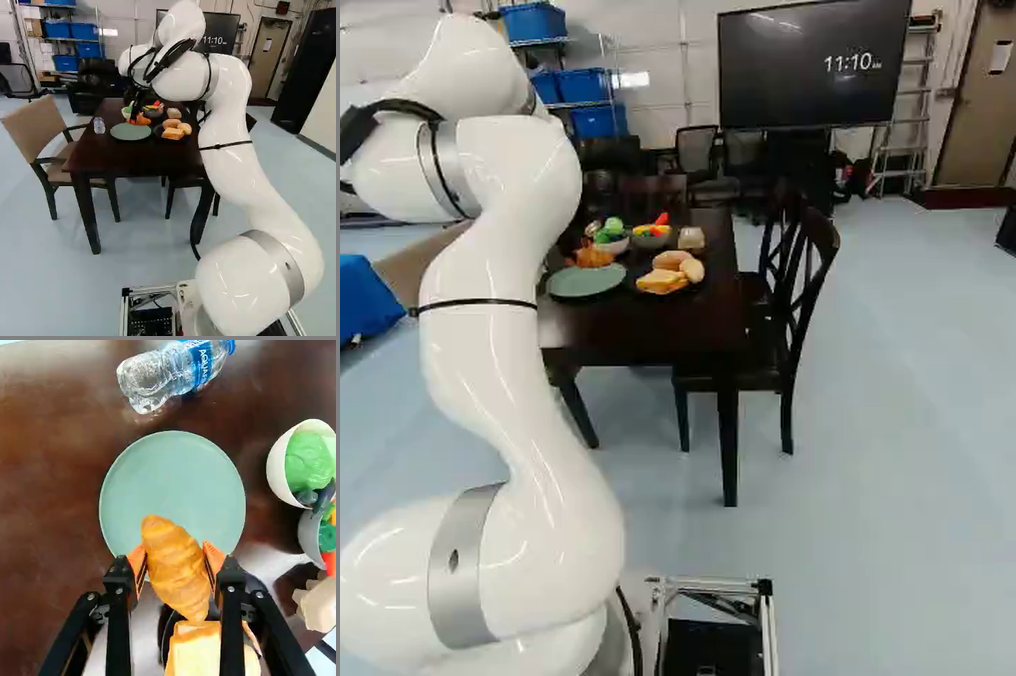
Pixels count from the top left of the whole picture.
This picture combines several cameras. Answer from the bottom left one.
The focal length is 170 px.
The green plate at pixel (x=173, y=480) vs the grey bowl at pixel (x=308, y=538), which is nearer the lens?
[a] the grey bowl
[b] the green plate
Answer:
b
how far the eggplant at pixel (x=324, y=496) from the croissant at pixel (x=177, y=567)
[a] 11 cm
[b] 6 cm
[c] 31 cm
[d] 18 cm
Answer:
c
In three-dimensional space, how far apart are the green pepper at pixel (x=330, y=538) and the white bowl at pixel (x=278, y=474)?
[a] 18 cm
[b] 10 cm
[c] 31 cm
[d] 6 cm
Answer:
a
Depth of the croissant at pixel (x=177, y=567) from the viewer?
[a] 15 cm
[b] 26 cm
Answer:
a
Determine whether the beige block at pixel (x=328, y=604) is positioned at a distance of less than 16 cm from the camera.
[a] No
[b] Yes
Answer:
a
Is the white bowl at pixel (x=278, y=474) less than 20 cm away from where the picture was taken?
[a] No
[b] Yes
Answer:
a
